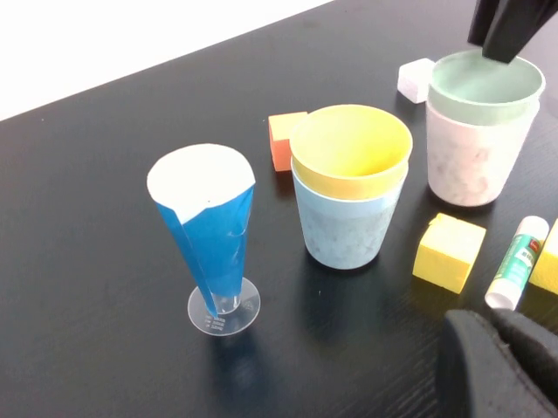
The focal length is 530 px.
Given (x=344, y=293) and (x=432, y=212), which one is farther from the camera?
(x=432, y=212)

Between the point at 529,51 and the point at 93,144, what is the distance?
497 millimetres

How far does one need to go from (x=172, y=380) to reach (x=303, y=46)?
451 millimetres

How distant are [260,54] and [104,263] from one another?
34.4 centimetres

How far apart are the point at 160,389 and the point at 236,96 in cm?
34.1

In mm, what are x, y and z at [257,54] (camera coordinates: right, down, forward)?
(-26, -187, 645)

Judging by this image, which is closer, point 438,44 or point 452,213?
point 452,213

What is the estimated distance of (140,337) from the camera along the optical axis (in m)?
0.366

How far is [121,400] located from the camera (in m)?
0.333

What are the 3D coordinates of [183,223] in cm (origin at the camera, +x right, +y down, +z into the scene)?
(-5.0, 0.8, 28.1)

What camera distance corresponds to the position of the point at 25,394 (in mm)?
339

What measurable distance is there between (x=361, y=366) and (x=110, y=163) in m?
0.304

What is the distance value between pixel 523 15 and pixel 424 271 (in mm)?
181

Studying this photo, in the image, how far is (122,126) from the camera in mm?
547

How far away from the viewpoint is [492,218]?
0.433 m

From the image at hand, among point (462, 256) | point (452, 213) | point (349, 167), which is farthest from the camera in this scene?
point (452, 213)

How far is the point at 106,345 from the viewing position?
36.3 centimetres

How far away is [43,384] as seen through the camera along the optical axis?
1.128 ft

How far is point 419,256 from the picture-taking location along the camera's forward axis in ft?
1.237

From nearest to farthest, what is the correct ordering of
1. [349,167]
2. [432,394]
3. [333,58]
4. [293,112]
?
[432,394], [349,167], [293,112], [333,58]

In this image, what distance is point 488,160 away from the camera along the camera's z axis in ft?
1.303

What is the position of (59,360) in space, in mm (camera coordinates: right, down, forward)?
(-145, 101, 355)
